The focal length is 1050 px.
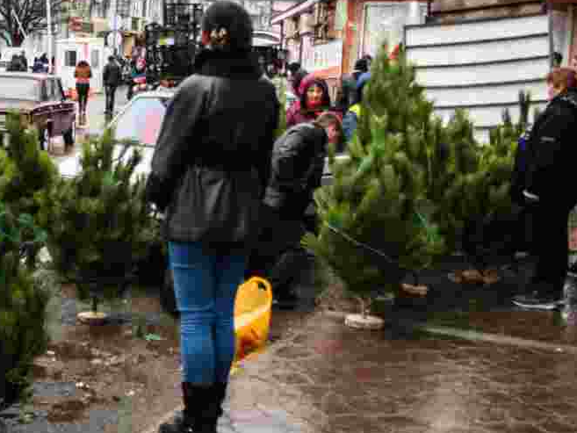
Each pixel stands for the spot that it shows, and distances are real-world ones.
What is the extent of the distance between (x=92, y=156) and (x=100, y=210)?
388 mm

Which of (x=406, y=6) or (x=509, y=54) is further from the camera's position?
(x=406, y=6)

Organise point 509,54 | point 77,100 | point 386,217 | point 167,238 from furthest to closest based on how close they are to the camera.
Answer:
point 77,100, point 509,54, point 386,217, point 167,238

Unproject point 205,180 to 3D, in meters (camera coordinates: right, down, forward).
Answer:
(-0.36, -0.16, 4.50)

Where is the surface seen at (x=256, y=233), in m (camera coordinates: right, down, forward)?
(-0.14, 0.07, 4.70)

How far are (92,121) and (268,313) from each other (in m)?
25.6

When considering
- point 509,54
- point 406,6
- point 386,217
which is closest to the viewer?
point 386,217

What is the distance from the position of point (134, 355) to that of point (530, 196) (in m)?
3.28

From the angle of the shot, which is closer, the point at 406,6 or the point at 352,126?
the point at 352,126

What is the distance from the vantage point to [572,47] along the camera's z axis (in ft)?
86.3

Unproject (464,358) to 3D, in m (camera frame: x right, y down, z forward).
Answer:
(1.09, 0.88, 6.51)

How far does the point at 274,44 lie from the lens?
1915 inches

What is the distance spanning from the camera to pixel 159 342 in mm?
7034

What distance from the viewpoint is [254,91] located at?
15.0 feet

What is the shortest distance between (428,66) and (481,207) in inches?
118

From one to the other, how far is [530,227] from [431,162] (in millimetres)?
932

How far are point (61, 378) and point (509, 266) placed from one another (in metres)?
4.82

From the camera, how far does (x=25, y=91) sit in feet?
68.6

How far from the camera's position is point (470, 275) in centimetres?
927

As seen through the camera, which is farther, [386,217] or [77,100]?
[77,100]

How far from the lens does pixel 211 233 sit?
4479 millimetres

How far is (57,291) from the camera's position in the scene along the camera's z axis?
6.83 m

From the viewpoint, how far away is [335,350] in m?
6.56
